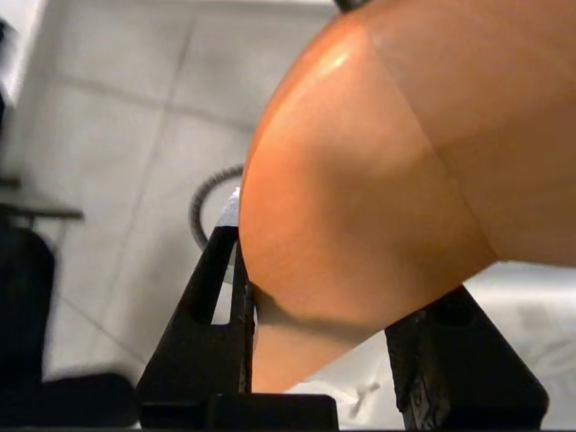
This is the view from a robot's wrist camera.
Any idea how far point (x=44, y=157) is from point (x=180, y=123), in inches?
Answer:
Around 22.2 in
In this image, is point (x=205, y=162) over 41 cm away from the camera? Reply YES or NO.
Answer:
YES
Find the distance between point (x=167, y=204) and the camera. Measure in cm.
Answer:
Around 92.2 cm
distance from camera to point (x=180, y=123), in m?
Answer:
Around 0.926 m
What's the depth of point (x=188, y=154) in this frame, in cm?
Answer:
Around 90.4 cm
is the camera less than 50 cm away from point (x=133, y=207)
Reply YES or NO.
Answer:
NO
